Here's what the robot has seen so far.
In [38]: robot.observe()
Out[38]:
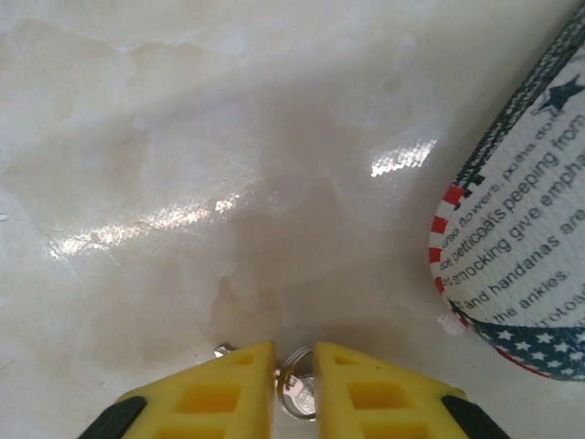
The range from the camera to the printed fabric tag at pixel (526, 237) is 0.06 m.
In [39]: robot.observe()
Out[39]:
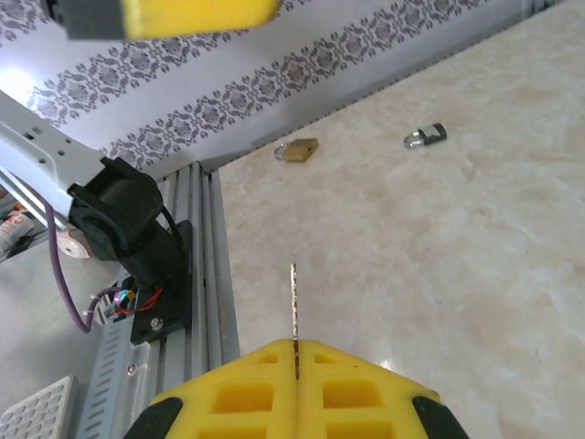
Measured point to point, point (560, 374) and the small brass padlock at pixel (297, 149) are 0.42 m apart.
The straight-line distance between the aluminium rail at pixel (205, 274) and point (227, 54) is 0.40 m.
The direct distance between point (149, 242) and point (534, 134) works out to 0.44 m.
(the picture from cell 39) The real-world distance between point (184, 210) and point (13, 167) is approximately 0.26 m.
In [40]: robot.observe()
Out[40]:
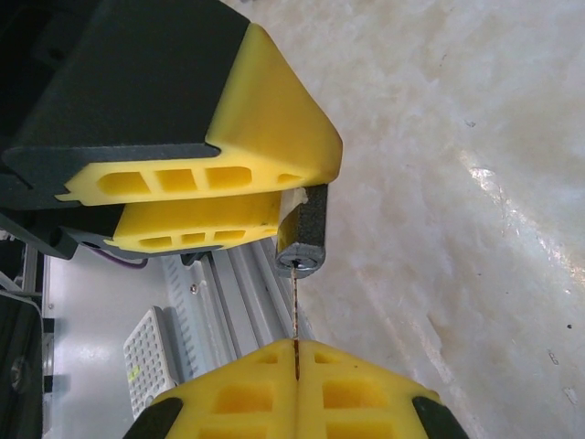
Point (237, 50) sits 0.08 m from the camera.
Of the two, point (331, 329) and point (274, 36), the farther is point (274, 36).
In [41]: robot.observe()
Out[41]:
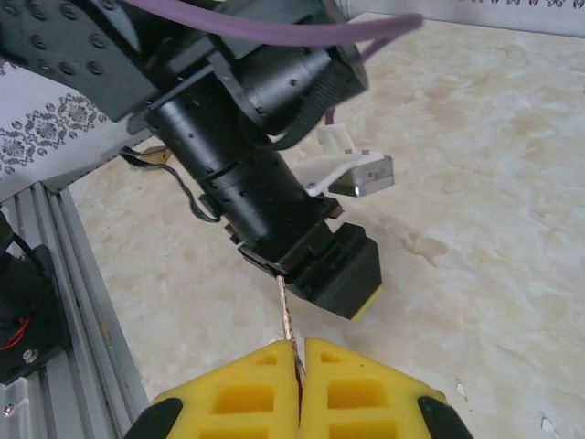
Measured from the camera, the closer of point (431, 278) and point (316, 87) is point (316, 87).
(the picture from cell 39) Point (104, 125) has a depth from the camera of 0.64 m.
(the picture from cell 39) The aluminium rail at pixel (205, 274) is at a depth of 0.44 m.
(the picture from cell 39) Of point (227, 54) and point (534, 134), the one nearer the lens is point (534, 134).
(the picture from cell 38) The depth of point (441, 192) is 0.09 m.
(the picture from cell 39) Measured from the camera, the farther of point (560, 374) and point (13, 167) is point (13, 167).
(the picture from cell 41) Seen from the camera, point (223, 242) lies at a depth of 0.41 m.
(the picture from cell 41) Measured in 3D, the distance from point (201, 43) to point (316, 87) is 0.06 m.
